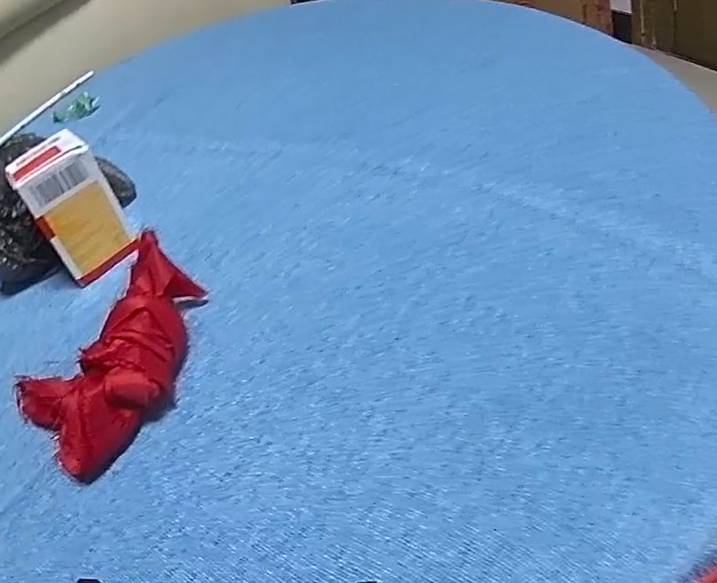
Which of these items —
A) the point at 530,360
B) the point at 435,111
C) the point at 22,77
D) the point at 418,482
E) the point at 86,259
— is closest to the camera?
the point at 418,482

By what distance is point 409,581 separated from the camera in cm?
16.0

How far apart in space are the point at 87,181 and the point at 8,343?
111 millimetres

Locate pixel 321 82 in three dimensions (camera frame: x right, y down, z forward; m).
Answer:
(-0.023, -0.185, 0.474)

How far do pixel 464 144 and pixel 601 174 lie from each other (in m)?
0.09

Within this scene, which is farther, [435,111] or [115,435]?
[435,111]

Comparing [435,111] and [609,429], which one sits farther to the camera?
[435,111]

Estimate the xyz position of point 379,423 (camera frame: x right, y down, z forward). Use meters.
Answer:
(0.008, 0.049, 0.207)

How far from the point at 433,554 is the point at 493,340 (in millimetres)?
95

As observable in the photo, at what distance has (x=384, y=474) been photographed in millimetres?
190

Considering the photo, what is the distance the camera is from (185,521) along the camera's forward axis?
18.7cm

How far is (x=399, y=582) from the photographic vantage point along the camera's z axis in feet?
0.53

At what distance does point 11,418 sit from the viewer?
0.24m

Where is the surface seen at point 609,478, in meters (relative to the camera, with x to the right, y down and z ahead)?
(0.091, 0.058, 0.176)

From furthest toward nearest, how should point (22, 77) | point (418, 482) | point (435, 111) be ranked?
point (22, 77) → point (435, 111) → point (418, 482)

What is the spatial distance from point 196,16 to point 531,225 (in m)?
0.82

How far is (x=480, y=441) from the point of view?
194mm

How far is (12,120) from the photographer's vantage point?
2.279ft

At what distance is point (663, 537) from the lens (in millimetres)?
158

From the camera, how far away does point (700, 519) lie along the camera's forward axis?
16.1 cm

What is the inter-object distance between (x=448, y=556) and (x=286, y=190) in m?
0.24

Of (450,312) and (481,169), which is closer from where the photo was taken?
(450,312)

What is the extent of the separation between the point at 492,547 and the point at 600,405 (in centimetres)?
7.2
